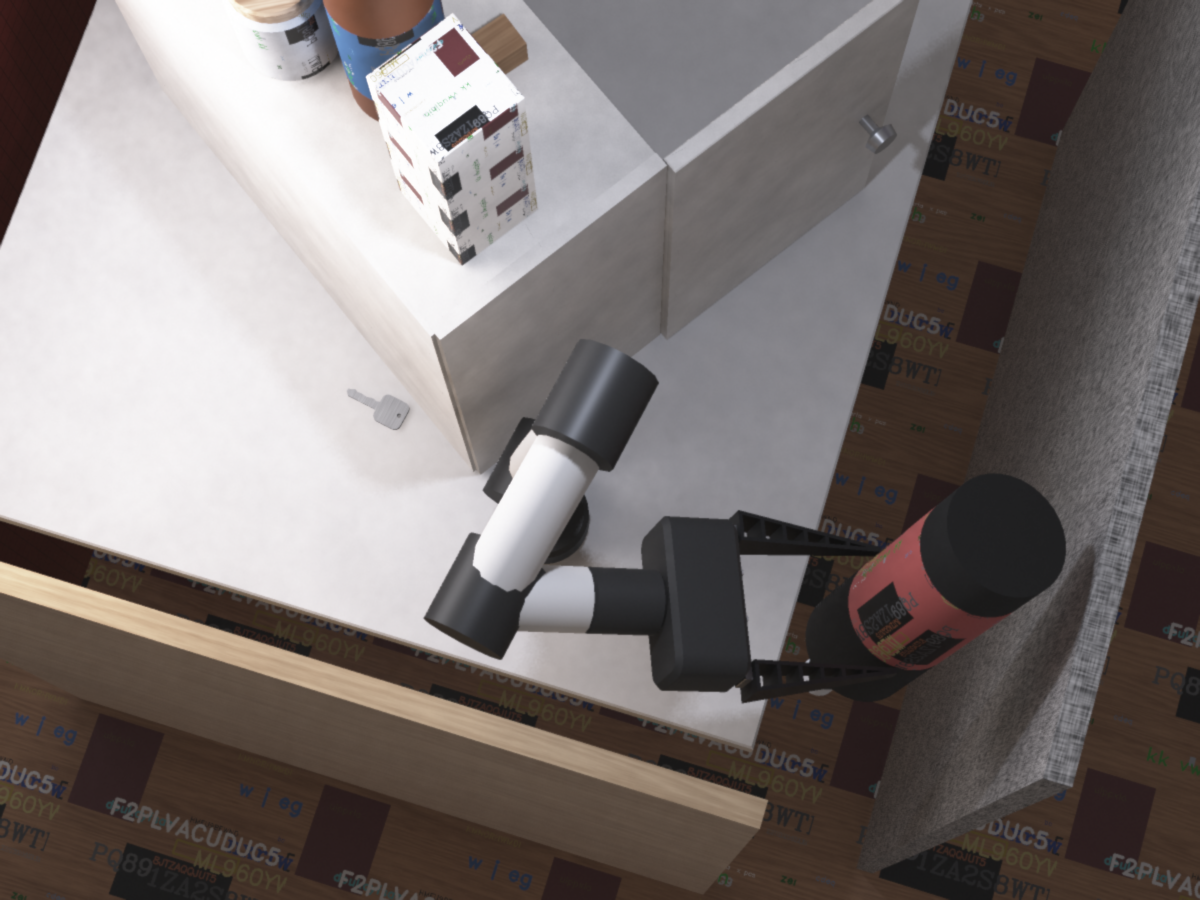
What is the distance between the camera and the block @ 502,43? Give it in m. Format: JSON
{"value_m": 1.55}
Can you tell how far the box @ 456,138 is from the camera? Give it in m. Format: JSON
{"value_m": 1.34}
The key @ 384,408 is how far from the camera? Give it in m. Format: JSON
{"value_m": 1.95}
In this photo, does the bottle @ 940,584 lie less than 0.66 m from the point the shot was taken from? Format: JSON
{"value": false}
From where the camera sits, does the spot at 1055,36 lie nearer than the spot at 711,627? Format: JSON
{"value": false}
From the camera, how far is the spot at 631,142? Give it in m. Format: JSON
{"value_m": 1.56}
